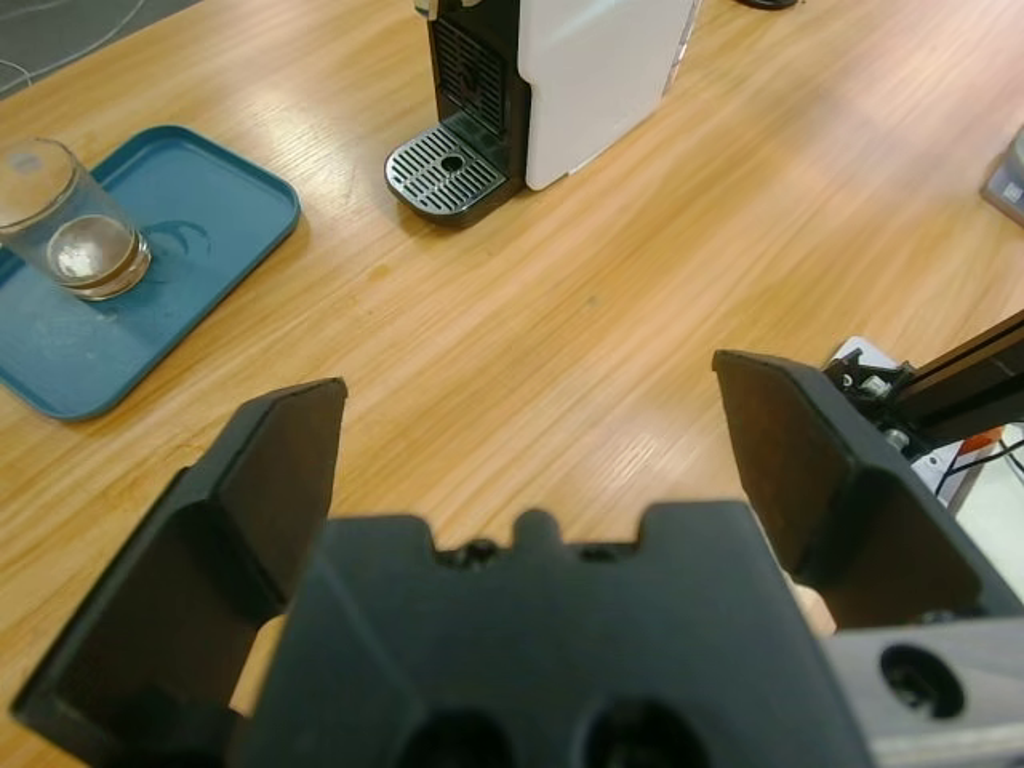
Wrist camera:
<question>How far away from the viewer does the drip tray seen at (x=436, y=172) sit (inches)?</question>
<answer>15.1 inches</answer>
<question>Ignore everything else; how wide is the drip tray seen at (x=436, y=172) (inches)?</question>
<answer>3.5 inches</answer>
